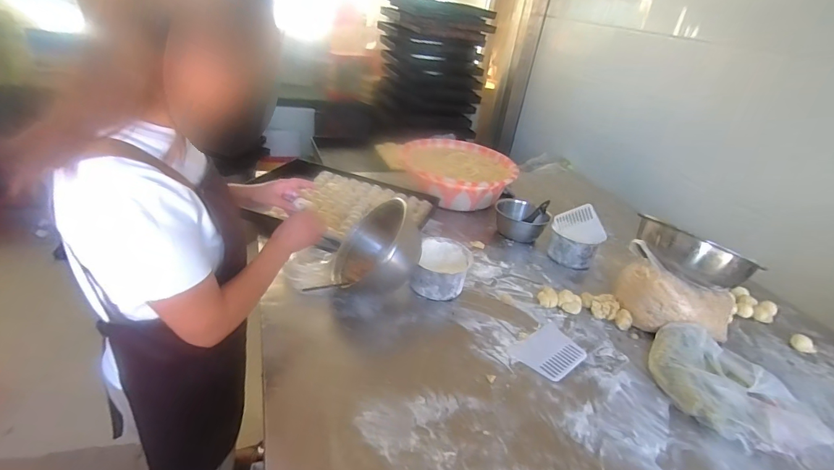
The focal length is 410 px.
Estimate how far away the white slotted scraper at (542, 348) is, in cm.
88.4
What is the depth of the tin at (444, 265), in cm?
101.7
